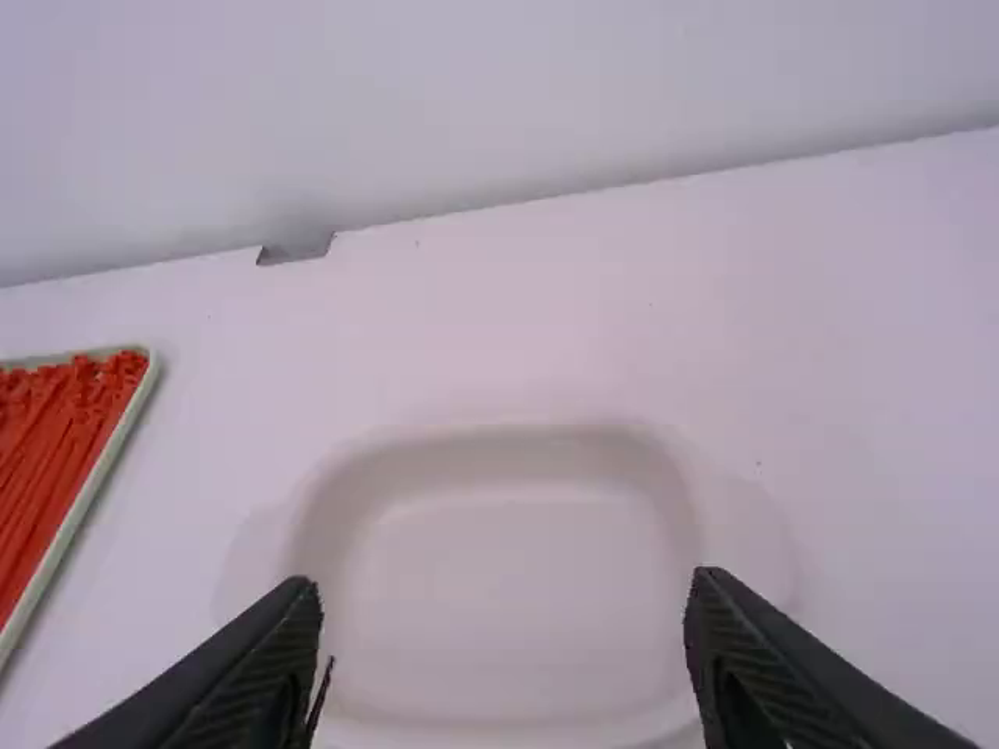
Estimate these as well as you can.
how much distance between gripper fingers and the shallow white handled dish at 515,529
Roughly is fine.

roughly 21 centimeters

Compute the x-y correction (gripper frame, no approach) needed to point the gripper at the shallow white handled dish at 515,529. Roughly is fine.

right: 1 centimeter and down: 13 centimeters

